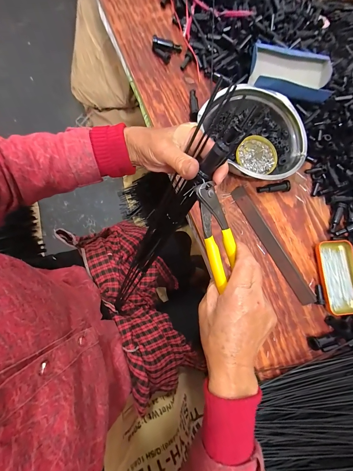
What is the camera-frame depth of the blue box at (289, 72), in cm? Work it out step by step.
Edge pixels: (249, 75), (331, 92)
Actual size across the view: about 17.1 cm
Apparent size = sqrt((331 - 249)^2 + (92 - 75)^2) = 84 px
Focal length: about 220 px
Depth = focal length * actual size / apparent size = 220 * 17.1 / 84 = 44.8 cm
